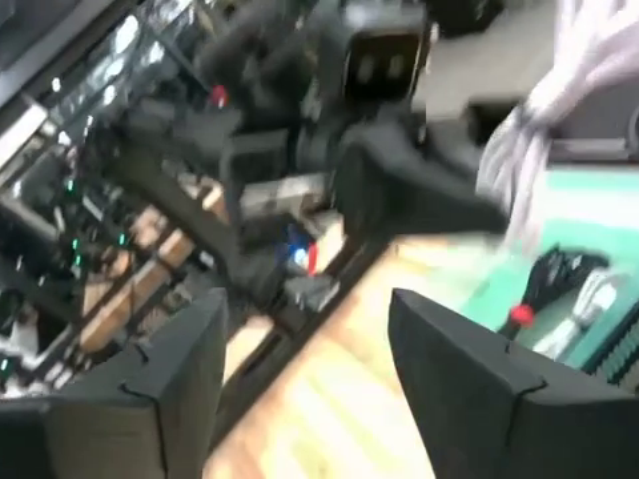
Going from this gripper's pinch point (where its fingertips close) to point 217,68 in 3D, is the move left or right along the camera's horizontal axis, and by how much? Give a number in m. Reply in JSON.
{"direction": "left", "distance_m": 0.062}

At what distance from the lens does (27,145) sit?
12.383ft

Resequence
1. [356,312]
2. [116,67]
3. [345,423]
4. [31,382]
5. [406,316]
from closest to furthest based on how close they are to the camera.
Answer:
[406,316] < [345,423] < [356,312] < [31,382] < [116,67]

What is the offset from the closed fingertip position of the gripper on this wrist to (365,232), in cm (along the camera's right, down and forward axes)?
(2.2, -2.1, 10.2)

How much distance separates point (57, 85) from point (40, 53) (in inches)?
11.71

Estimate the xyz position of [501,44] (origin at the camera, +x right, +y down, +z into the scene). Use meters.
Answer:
(1.150, -1.244, 2.868)

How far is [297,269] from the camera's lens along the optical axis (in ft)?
2.246

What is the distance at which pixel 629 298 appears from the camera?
35.8 centimetres

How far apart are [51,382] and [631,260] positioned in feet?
5.748

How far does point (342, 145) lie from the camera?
0.202 meters

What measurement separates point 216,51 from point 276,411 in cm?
48.8

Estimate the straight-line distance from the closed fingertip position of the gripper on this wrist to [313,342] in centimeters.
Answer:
55.5

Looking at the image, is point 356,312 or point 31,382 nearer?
point 356,312

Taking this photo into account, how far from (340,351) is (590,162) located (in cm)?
38.2

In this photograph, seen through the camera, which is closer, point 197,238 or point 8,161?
point 197,238

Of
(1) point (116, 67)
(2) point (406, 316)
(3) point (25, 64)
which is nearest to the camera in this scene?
(2) point (406, 316)

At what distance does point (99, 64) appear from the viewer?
394.2cm

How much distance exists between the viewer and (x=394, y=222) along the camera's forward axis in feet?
0.667

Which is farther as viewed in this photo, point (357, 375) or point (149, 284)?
point (149, 284)

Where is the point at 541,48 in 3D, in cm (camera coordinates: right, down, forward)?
(122.7, -106.5, 252.8)

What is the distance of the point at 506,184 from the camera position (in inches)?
6.34

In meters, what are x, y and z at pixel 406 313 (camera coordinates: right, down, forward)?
(0.019, 0.016, 0.098)

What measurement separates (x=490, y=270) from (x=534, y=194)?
1.314 feet

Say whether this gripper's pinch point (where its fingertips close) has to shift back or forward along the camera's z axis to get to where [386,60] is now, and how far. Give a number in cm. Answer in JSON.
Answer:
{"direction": "forward", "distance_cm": 11.5}

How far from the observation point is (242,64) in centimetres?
25.9

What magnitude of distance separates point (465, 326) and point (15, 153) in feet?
15.436

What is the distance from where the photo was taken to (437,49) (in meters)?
3.540
